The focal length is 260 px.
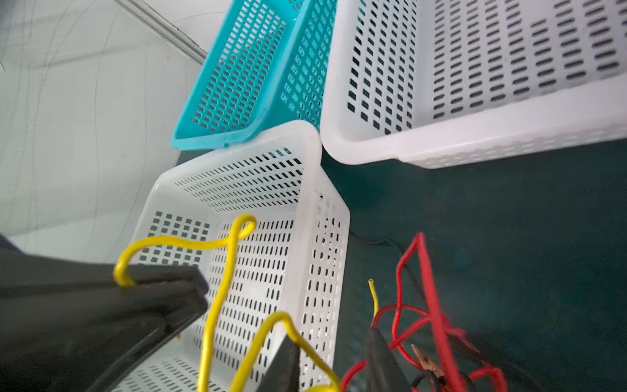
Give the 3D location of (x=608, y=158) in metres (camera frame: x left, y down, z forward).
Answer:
(-0.189, -0.023, 0.149)

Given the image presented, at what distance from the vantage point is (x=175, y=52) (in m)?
0.745

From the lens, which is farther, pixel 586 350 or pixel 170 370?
pixel 170 370

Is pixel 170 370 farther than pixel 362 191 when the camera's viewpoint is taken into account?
Yes

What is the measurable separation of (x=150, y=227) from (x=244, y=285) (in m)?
0.174

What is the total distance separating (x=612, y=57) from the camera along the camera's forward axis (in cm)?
15.7

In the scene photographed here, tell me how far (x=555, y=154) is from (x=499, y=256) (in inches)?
3.08

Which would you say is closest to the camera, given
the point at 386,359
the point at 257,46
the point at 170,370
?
the point at 386,359

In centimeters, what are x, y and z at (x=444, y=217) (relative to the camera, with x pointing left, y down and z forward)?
(-11.0, 1.7, 20.7)

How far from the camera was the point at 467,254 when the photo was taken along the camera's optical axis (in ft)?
0.612

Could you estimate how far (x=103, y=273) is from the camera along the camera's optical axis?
0.309 ft

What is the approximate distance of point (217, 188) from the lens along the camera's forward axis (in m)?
0.360

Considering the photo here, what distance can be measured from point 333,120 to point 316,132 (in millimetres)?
17

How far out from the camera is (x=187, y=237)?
1.387ft

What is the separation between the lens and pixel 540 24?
195mm

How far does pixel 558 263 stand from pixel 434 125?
0.122m

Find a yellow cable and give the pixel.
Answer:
(227,277)

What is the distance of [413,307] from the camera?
202 millimetres
